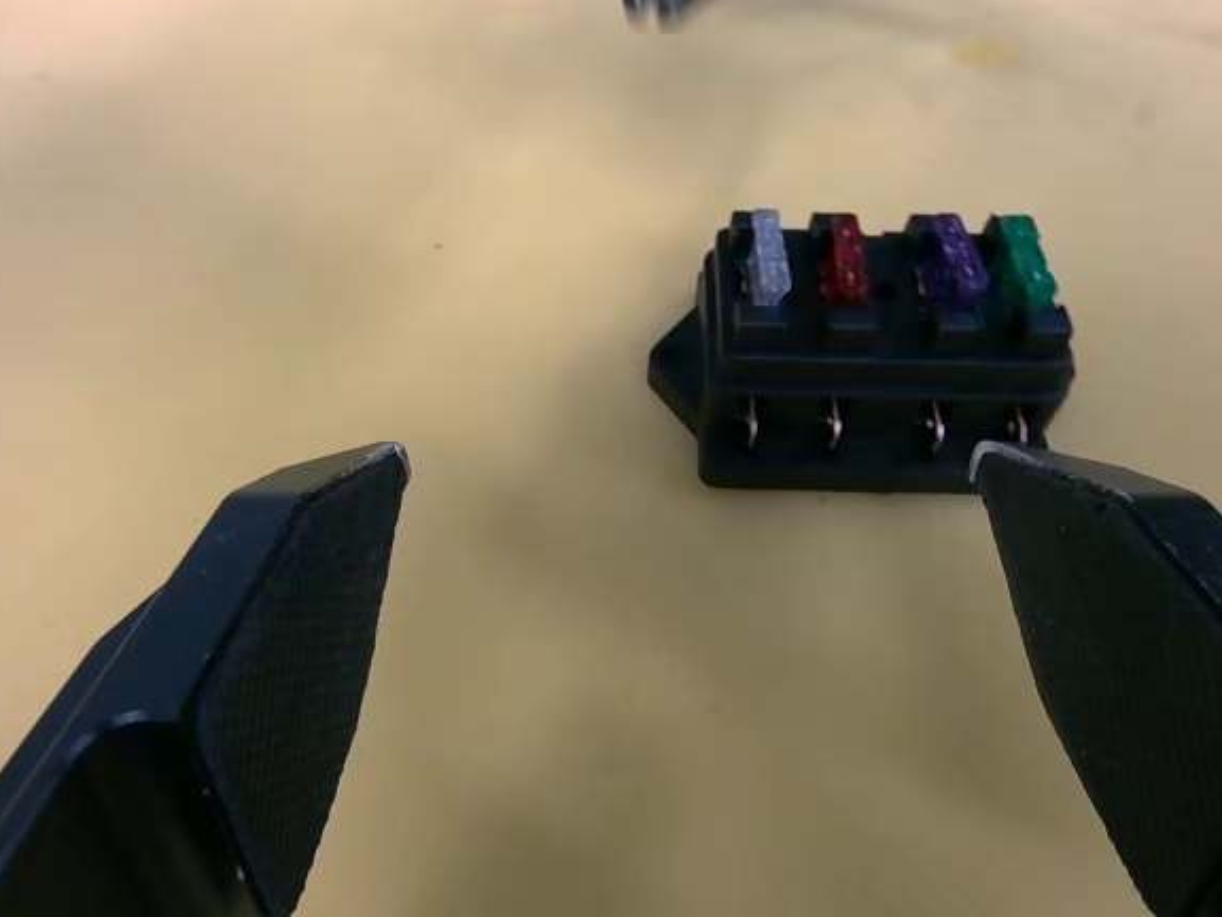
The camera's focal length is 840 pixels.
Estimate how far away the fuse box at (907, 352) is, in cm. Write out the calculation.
Real size: about 7.1 cm
Opposite edges: (654, 348), (1070, 355)
Size in the image = sqrt((1070 - 654)^2 + (355 - 348)^2) = 416 px
Distance from the camera = focal length * real size / size in the image = 840 * 7.1 / 416 = 14.3 cm
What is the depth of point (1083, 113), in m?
0.22
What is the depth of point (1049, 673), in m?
0.09
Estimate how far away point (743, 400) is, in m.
0.14
